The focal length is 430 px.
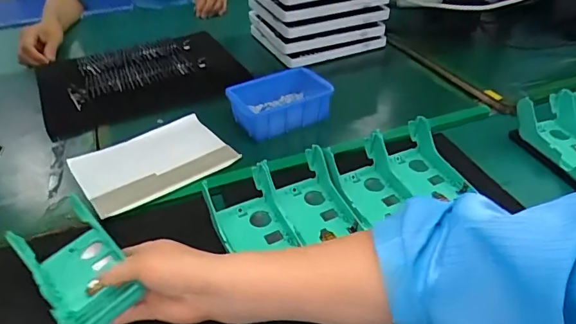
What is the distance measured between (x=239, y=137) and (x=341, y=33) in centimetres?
32.6

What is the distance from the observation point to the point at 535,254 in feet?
0.834

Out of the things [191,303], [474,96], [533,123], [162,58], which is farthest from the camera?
[162,58]

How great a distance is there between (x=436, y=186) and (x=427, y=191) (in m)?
0.019

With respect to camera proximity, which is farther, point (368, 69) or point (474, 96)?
point (368, 69)

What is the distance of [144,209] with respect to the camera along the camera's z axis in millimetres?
541

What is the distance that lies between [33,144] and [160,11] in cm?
48.9

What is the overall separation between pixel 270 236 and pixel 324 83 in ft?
0.930

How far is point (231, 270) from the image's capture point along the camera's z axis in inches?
13.91

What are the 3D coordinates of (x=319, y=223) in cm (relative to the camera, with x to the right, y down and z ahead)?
(3.7, 7.3, 50.8)

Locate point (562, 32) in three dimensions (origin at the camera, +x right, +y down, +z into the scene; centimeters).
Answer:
(56.3, -26.6, 87.5)

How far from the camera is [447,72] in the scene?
31.46 inches

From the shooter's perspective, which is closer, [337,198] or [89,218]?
[89,218]

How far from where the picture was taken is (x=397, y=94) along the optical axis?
0.831 metres

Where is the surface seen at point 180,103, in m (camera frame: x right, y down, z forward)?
(-0.181, -0.098, 0.723)

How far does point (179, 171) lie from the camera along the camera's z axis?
1.942 ft

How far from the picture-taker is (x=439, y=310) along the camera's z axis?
0.973 ft

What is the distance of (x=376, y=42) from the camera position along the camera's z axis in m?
0.863

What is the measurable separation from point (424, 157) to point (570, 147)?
211mm

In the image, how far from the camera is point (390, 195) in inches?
21.29

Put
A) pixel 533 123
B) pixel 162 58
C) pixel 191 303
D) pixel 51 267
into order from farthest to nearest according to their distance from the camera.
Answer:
pixel 162 58
pixel 533 123
pixel 51 267
pixel 191 303

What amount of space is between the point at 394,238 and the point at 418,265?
29mm

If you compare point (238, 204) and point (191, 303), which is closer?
point (191, 303)
